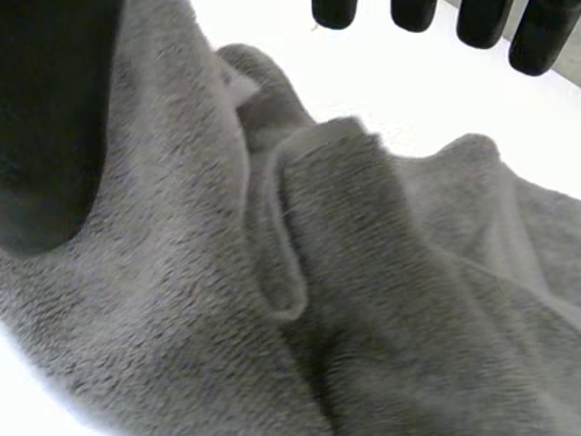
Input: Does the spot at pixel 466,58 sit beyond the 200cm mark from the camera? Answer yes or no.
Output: No.
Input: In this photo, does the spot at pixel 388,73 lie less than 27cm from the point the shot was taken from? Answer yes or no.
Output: No.
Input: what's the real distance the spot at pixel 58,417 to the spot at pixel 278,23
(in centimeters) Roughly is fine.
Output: They're about 47cm apart.
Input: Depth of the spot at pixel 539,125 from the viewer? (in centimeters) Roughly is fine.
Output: The spot at pixel 539,125 sits about 56cm away.
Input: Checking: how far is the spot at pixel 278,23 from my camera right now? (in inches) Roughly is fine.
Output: 24in or so.
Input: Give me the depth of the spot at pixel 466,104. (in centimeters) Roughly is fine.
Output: Estimated at 56cm.
